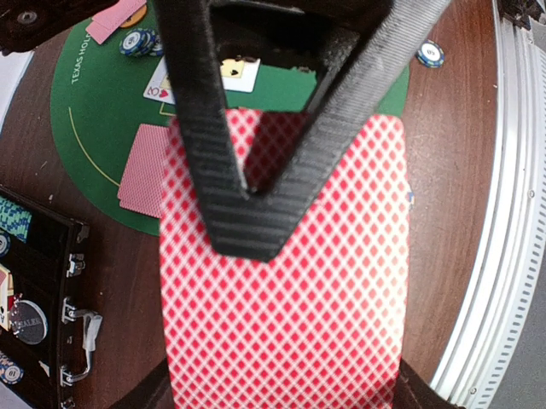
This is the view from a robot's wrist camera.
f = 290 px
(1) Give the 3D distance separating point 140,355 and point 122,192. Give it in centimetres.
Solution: 19
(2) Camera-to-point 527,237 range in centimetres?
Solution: 28
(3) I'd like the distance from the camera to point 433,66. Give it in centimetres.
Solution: 29
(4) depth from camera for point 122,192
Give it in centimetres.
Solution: 28
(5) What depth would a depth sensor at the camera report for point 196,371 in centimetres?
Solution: 7
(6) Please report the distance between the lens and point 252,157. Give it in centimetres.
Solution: 6
